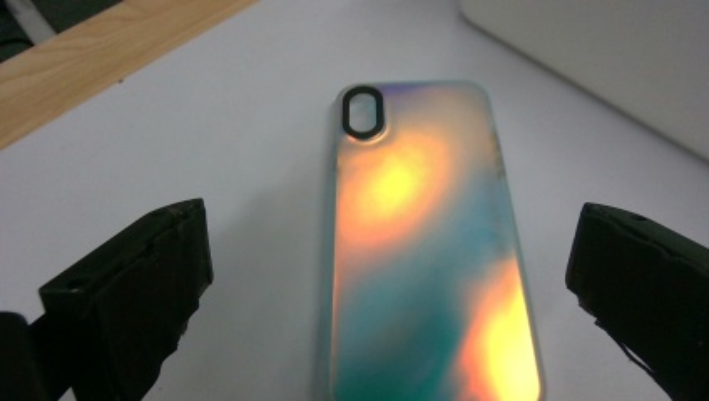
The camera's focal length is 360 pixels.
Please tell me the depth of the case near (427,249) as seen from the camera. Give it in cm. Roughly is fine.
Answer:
About 14 cm.
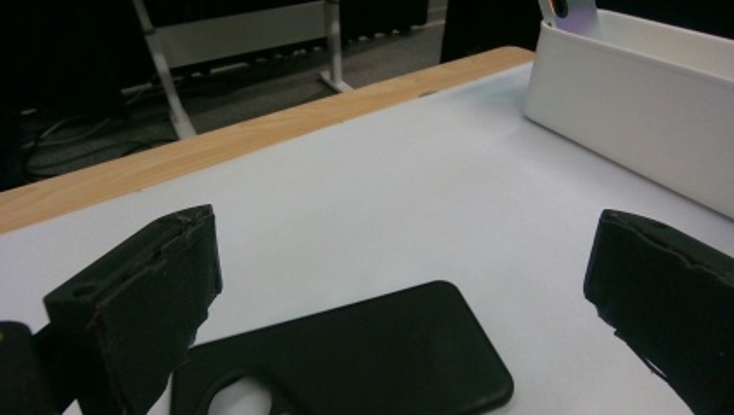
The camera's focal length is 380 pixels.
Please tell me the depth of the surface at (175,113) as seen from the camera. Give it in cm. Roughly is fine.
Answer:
About 154 cm.
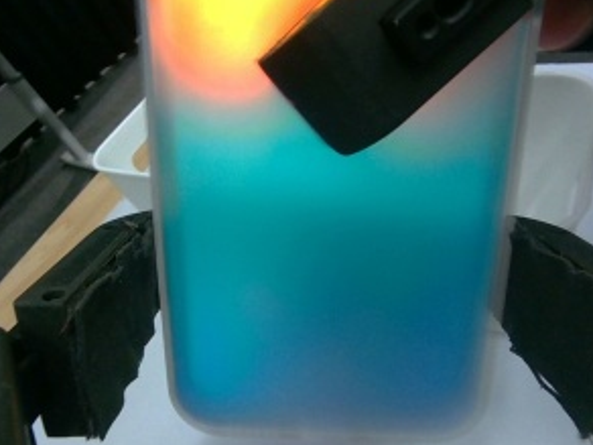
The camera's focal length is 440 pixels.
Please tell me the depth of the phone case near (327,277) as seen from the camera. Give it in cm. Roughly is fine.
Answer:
About 8 cm.
